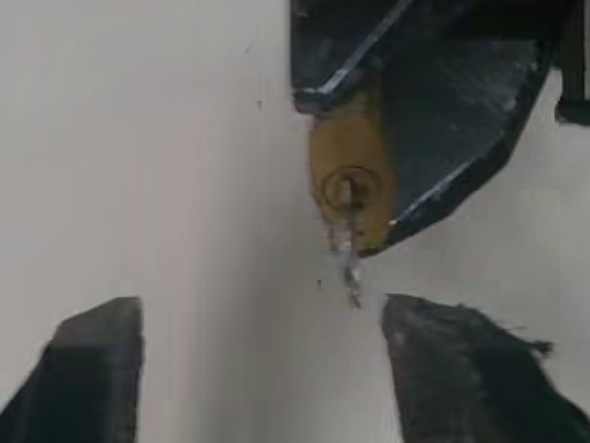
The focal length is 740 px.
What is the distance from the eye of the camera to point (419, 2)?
9.7cm

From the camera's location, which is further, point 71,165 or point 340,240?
point 71,165

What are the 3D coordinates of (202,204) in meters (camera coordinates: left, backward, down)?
(0.033, -0.262, -0.006)

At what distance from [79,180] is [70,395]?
21.2 centimetres

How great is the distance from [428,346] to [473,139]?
46 millimetres

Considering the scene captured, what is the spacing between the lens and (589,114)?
173 mm

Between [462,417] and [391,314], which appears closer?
[462,417]

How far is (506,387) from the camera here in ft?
0.246

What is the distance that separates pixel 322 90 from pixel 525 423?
0.046 m

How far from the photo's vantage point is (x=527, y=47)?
13.3 cm

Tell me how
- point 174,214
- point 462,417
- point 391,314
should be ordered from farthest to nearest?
1. point 174,214
2. point 391,314
3. point 462,417

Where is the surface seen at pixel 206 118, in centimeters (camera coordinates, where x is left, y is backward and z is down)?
(3.6, -30.0, -4.2)

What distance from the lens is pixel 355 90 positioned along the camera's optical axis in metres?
0.098

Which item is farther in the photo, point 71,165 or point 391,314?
point 71,165

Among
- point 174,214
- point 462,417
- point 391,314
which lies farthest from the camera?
point 174,214

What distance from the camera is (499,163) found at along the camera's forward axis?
4.96 inches

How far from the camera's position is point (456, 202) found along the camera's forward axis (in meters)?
0.124

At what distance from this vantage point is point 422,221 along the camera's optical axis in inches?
4.75

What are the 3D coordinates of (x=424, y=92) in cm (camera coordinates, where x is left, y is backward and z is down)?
(-2.1, -12.8, -2.2)

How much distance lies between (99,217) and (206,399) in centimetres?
8.7

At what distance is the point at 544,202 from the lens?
266 mm

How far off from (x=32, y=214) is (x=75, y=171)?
2.7cm

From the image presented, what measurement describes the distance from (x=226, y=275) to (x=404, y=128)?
0.123 metres
